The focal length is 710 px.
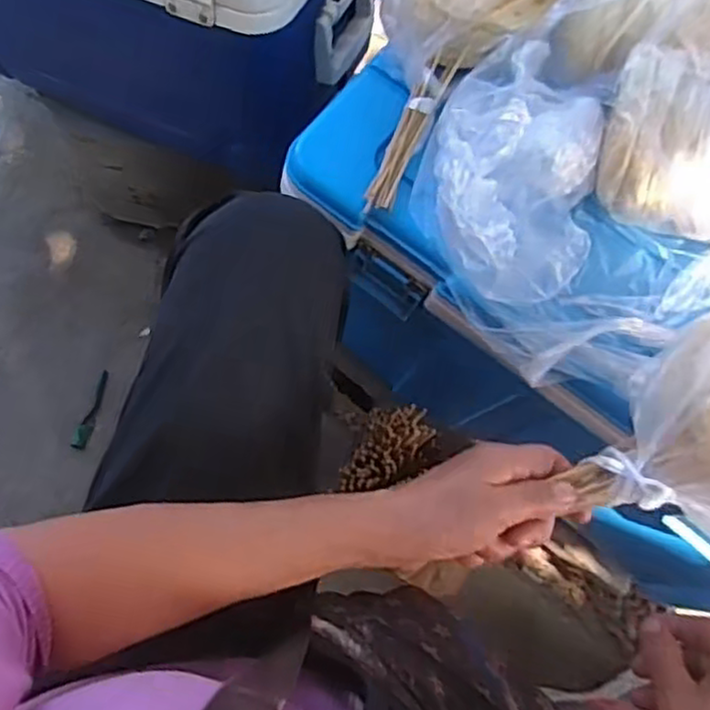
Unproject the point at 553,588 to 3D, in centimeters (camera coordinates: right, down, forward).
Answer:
(22.9, 27.3, 93.5)

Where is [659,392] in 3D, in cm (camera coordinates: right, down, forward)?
(17.1, 1.8, 44.3)

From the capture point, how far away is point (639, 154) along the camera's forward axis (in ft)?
1.681

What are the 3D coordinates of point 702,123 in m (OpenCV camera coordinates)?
(0.223, -0.154, 0.485)

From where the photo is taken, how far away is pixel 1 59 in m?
0.826

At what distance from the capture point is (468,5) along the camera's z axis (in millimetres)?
538

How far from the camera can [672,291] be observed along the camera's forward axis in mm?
570

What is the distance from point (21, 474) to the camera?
930 mm

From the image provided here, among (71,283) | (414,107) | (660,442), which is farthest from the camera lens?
(71,283)

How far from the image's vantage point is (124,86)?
81.0 centimetres

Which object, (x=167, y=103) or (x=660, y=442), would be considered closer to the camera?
(x=660, y=442)

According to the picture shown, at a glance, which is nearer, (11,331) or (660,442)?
(660,442)

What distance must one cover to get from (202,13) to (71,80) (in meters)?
0.301

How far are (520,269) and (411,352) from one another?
0.385 metres

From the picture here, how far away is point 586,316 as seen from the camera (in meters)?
0.541

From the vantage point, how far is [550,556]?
0.935 meters

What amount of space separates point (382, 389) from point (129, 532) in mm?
574

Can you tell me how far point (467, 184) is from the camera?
493 mm

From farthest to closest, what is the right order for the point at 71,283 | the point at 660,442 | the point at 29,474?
the point at 71,283 → the point at 29,474 → the point at 660,442

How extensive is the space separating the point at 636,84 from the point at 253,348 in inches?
12.43

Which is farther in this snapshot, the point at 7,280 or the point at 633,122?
the point at 7,280

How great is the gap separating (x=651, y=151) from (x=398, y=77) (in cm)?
20.4

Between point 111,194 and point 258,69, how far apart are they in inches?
16.76
